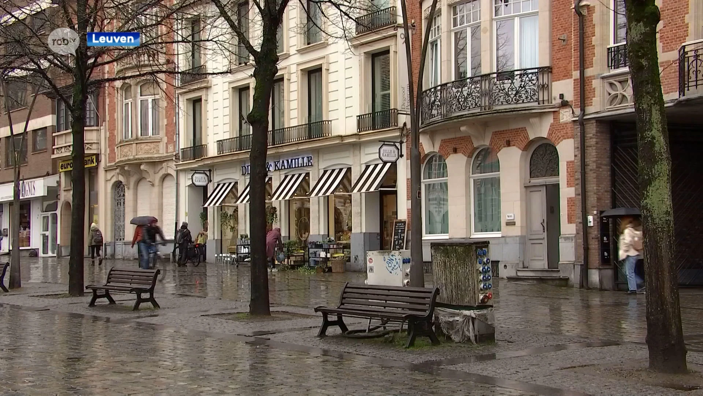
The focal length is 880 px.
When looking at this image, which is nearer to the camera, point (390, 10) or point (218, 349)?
point (218, 349)

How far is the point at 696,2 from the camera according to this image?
65.9 ft

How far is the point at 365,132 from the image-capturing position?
2998 centimetres

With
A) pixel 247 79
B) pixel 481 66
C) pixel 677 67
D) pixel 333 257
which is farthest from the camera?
pixel 247 79

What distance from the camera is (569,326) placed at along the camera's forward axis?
45.0 feet

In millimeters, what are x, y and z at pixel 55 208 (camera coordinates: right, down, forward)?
(-16103, 547, 47844)

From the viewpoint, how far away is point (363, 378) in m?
9.23

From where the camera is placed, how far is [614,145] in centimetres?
2233

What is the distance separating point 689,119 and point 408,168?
9.60 m

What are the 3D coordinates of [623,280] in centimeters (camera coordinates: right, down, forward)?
(668, 203, 2162)

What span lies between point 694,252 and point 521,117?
18.7 ft

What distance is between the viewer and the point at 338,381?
9008mm

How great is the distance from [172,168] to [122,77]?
20878 millimetres

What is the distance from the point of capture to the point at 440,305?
11641mm

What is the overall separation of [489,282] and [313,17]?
2379cm

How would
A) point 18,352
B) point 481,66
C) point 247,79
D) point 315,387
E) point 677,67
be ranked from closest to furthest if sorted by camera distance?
1. point 315,387
2. point 18,352
3. point 677,67
4. point 481,66
5. point 247,79

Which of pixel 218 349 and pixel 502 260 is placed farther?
pixel 502 260

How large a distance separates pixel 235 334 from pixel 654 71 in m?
7.05

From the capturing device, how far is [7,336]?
42.7 ft

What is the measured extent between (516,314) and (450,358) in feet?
18.2

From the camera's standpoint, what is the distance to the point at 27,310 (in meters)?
17.5

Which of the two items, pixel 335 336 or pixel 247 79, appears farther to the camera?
pixel 247 79

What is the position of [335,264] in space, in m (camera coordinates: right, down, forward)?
(-0.54, 2.26, 29.97)
